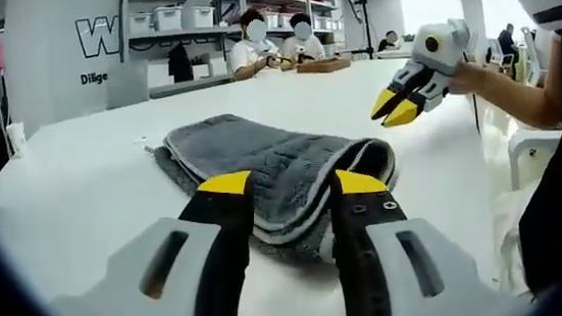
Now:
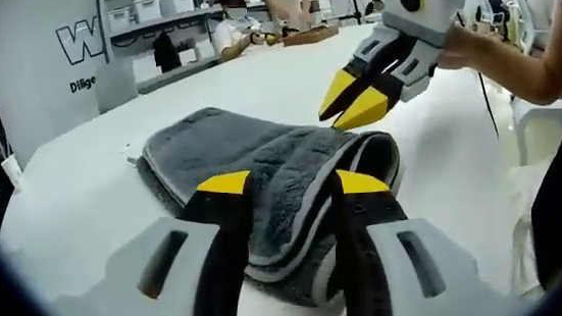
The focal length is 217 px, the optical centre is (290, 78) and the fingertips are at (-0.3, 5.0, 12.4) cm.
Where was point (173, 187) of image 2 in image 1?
[196, 169]
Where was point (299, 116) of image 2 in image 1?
[310, 129]
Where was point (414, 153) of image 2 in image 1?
[408, 159]
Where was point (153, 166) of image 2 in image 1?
[175, 153]
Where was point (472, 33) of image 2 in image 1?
[476, 67]
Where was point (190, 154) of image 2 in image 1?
[212, 147]
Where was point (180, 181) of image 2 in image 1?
[203, 166]
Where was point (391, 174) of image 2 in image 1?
[386, 175]
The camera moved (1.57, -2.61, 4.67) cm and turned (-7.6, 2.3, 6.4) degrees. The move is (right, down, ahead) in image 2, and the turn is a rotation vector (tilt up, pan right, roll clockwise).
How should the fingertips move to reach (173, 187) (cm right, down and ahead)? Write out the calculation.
Match in image 1: (196, 169)
Lens distortion: too large to triangulate
Depth by eye ≈ 18.4 cm
Right of the camera ≈ -12.3 cm
Down from the camera ≈ 11.5 cm
From the fingertips = (right, down, depth) − fingertips = (-12.3, 11.5, 18.4) − (-0.3, 5.0, 12.4) = (-12.0, 6.5, 6.0) cm
Would the fingertips close on that exact spot? no
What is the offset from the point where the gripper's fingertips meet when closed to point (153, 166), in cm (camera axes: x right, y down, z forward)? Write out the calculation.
Match in image 1: (175, 153)
Lens distortion: too large to triangulate
Depth by eye ≈ 22.4 cm
Right of the camera ≈ -17.9 cm
Down from the camera ≈ 11.5 cm
From the fingertips = (right, down, depth) − fingertips = (-17.9, 11.5, 22.4) − (-0.3, 5.0, 12.4) = (-17.6, 6.5, 10.0) cm
Would the fingertips close on that exact spot? no
